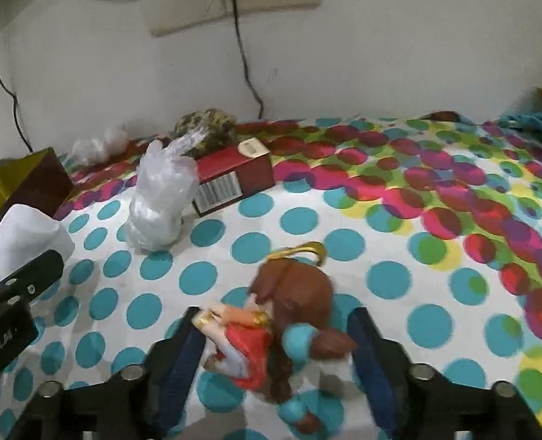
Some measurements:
What's the as-the-crow-flies distance from pixel x=164, y=83 to pixel x=321, y=35?
[1] 90mm [2] 175mm
2
distance from camera to pixel x=302, y=121?
[1] 293mm [2] 521mm
1
What is the distance between the camera and pixel x=488, y=87?
[1] 134mm [2] 230mm [3] 78mm [4] 396mm
2
the camera and pixel x=321, y=35 more than 500mm apart?
[1] No [2] Yes
1
